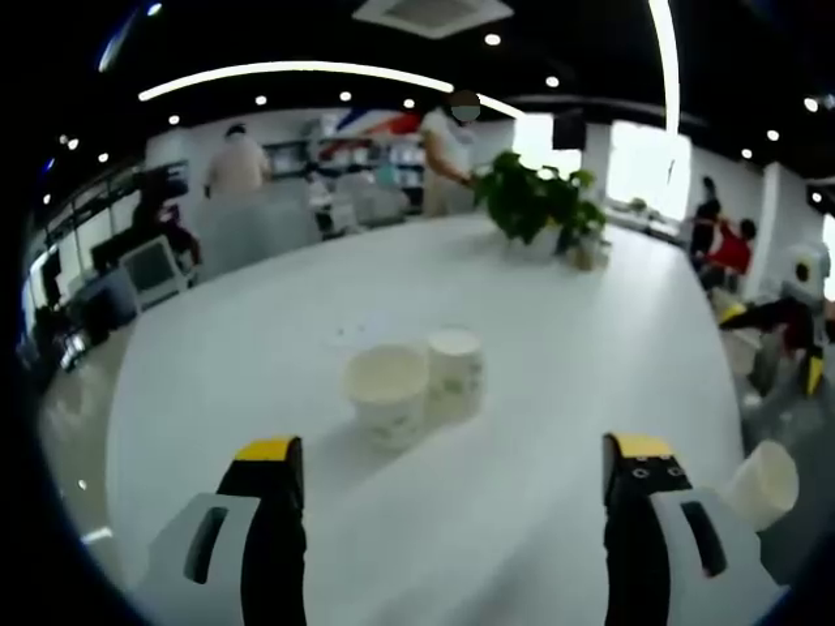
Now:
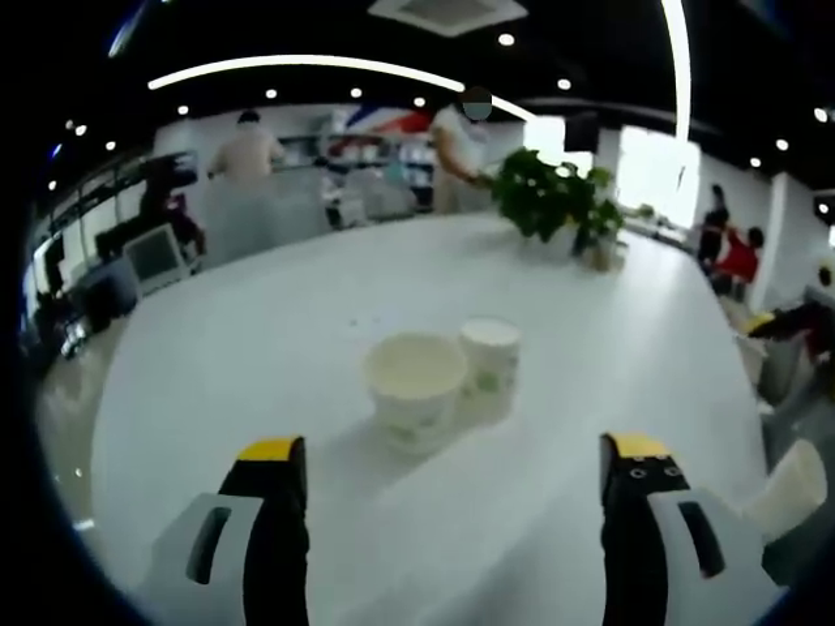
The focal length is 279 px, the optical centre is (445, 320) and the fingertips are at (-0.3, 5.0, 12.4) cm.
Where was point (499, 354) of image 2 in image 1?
[460, 362]
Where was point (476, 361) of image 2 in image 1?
[439, 369]
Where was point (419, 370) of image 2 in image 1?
[391, 378]
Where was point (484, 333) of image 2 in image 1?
[448, 343]
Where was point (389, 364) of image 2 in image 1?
[366, 373]
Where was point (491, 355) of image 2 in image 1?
[452, 363]
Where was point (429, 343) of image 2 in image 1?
[401, 354]
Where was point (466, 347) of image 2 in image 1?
[431, 357]
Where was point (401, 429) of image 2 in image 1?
[379, 429]
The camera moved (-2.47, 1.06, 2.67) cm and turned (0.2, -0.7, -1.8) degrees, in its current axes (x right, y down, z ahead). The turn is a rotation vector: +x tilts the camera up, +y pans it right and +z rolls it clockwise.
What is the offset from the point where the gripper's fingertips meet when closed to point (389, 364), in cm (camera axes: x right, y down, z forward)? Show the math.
In image 1: (366, 373)
Lens distortion: too large to triangulate
Depth by eye: about 19.6 cm
Right of the camera: about -4.1 cm
Down from the camera: about 3.2 cm
From the fingertips = (right, down, depth) - fingertips = (-4.1, 3.2, 19.6) - (-0.3, 5.0, 12.4) = (-3.8, -1.8, 7.2) cm
Between the fingers? no
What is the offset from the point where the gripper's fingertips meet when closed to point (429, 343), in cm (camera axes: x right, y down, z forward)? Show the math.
In image 1: (401, 354)
Lens distortion: small
With the camera's turn undone = (401, 354) rotated by (-0.2, 0.7, 1.8) degrees = (403, 354)
Shift in x = 403 - 429 = -26 px
Pixels from centre = 403 - 445 = -42 px
Depth = (focal length * move right - pixels from centre * move ahead) / shift = (279 * (-2.47) - (-42) * 2.67) / (-26) = (-689.13 - (-112.14)) / (-26) = -576.99 / (-26) = 22.2 cm
Right of the camera = (x - centre x) * depth / focal length = (429 - 445) * 22.2 / 279 = -1.3 cm
Down from the camera = (y - centre y) * depth / focal length = (343 - 320) * 22.2 / 279 = 1.8 cm
From the fingertips = (right, down, depth) - fingertips = (-1.3, 1.8, 22.2) - (-0.3, 5.0, 12.4) = (-1.0, -3.2, 9.8) cm
Between the fingers? no
